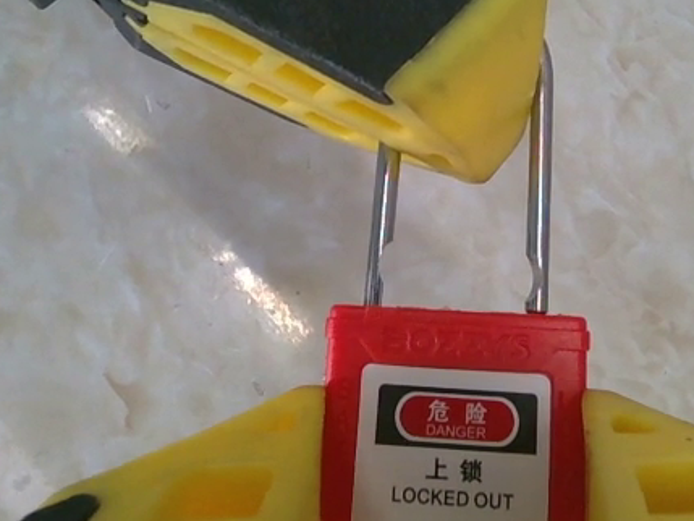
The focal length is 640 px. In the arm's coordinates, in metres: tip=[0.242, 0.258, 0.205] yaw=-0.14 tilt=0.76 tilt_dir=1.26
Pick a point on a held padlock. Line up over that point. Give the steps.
Held padlock: at (457, 489)
Going straight down, the gripper lands at: (436, 428)
Error right in the image ≈ 0.001 m
Error up in the image ≈ -0.007 m
Image right, in the arm's axes = (cos(yaw), sin(yaw)) = (cos(-0.14), sin(-0.14)) = (0.990, -0.140)
Image up, in the arm's axes = (-sin(yaw), cos(yaw)) = (0.140, 0.990)
Move = error right · image right + error up · image up = 0.001 · (0.990, -0.140) + (-0.007) · (0.140, 0.990) = (0.000, -0.007) m
New position = tip + move = (0.242, 0.258) + (0.000, -0.007) = (0.242, 0.251) m
Length of the move = √(0.000² + (-0.007)²) = 0.007 m
Already lined up (within 0.02 m)? 0.007 < 0.02, so yes
